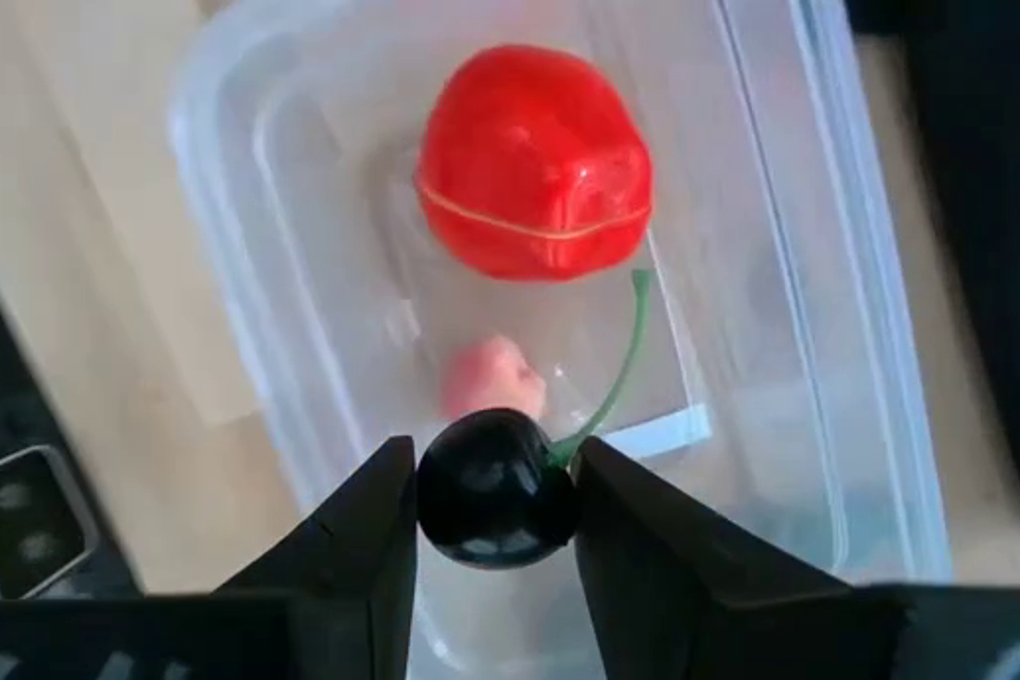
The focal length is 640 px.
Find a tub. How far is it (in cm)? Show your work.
Pixel: (221, 138)
Endpoints: (223, 290), (902, 290)
Size in the image = 902 - 223 = 679 px
Physical size ≈ 21.5 cm
Distance = focal length · physical size / size in the image = 640 · 21.5 / 679 = 20.3 cm
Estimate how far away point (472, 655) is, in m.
0.231
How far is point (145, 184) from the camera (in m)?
0.210
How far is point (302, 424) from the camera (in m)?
0.220
